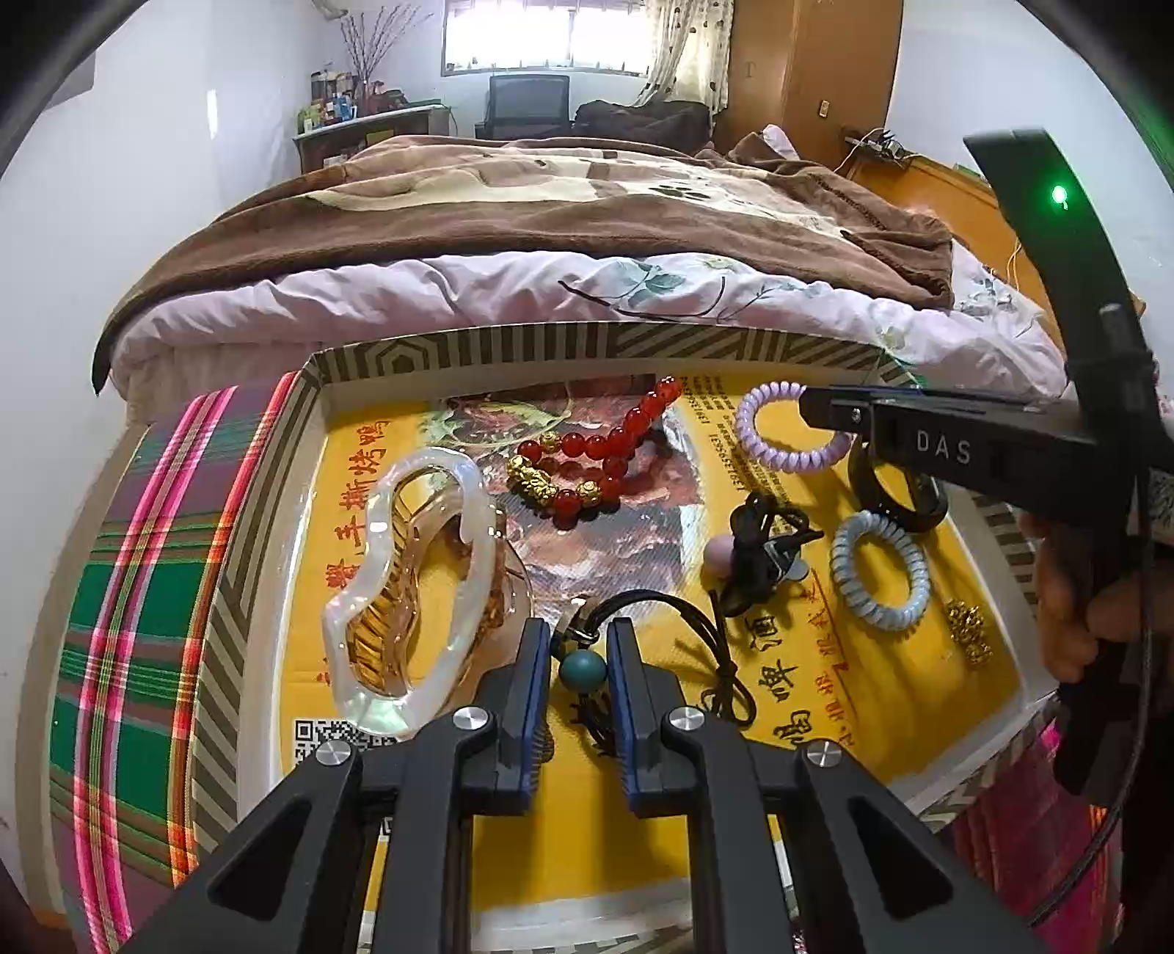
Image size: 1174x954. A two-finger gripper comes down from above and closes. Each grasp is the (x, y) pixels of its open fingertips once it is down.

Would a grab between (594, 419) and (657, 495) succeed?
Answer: Yes

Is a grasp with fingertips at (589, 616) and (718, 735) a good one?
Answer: No

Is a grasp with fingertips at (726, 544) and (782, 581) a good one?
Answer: No

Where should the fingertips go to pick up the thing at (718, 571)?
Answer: [[659, 520], [835, 622]]

